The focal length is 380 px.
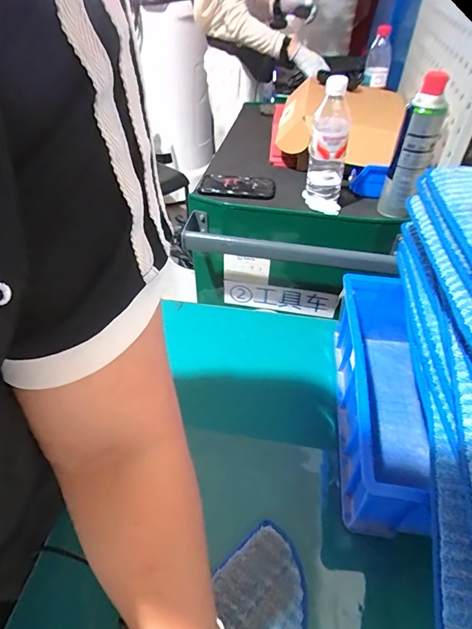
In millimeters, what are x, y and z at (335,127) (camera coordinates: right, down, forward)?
(173, -327, 667)

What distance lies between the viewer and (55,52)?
119 millimetres

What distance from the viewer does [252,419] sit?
1.841ft

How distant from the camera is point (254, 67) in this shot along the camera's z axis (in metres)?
1.358

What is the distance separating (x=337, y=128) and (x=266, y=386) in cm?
45.8

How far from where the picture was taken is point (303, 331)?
0.687m

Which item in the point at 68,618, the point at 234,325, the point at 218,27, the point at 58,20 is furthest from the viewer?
the point at 218,27

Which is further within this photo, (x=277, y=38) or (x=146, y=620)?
(x=277, y=38)

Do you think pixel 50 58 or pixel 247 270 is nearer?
pixel 50 58

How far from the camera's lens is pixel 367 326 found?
666 mm

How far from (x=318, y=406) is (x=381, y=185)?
0.456 meters

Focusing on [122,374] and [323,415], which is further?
[323,415]

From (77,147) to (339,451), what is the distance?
491 millimetres

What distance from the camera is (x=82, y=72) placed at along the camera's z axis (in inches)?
4.90

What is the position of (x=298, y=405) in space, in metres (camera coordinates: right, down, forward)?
(0.094, 0.137, 0.572)

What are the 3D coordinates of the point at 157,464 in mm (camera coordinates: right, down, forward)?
(-43, 81, 207)

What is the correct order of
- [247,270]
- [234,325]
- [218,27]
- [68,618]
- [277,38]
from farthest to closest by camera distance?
[218,27]
[277,38]
[247,270]
[234,325]
[68,618]

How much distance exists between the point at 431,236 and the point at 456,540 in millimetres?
331

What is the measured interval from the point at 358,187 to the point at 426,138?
0.180 m

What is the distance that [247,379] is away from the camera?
613 millimetres

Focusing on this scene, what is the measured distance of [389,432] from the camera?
535 millimetres

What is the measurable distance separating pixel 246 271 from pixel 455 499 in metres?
0.602

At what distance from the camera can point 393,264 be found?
675 mm
